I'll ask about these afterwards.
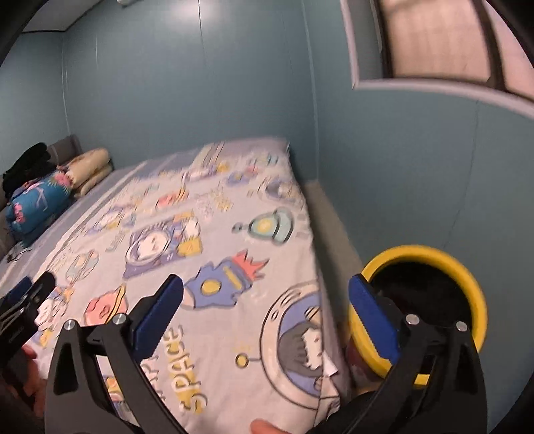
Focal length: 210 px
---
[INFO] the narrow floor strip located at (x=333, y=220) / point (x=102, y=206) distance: 1.474 m.
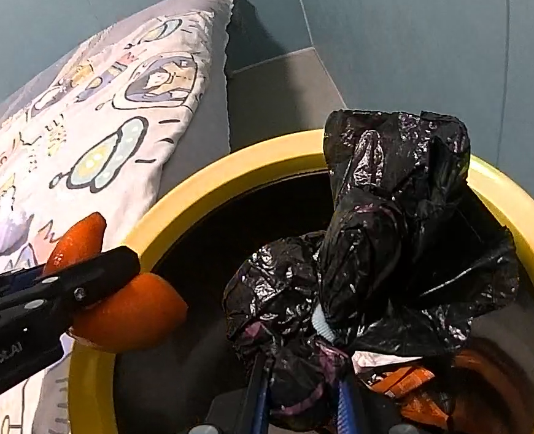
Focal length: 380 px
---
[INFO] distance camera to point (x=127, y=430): 0.173 m.
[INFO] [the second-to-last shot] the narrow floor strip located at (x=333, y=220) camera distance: 1.345 m.
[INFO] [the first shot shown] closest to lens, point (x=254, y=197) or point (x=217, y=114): Point (x=254, y=197).
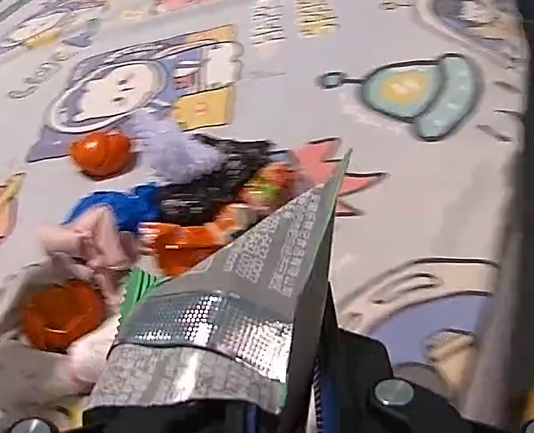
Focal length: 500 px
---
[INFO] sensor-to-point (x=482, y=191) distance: 0.373 m.
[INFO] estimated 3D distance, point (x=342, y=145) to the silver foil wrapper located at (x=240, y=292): 0.354 m.
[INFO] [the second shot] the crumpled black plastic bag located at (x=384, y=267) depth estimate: 0.100 m.
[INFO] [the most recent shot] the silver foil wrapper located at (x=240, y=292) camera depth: 0.100 m.
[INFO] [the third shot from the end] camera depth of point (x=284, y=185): 0.787 m.
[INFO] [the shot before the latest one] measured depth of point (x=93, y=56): 0.999 m.
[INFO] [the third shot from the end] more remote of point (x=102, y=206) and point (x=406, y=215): Point (x=102, y=206).
